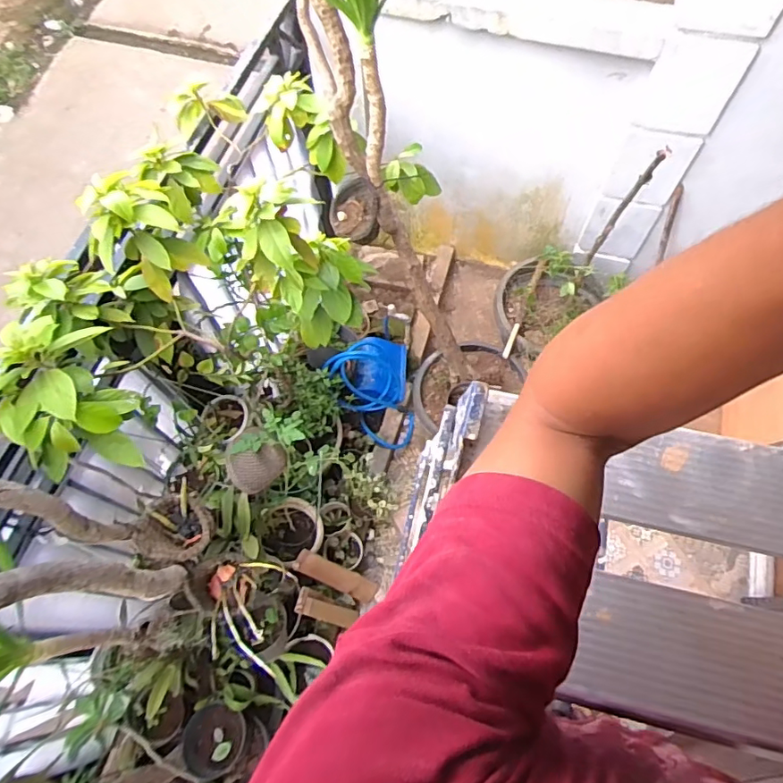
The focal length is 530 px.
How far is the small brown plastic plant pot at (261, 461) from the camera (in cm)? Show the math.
Opposite edges: (274, 441), (236, 488)
True span ≈ 16.8 cm
Apparent span = sqrt((274 - 236)^2 + (488 - 441)^2) = 60 px
Depth = focal length * true span / apparent span = 530 * 16.8 / 60 = 148.4 cm
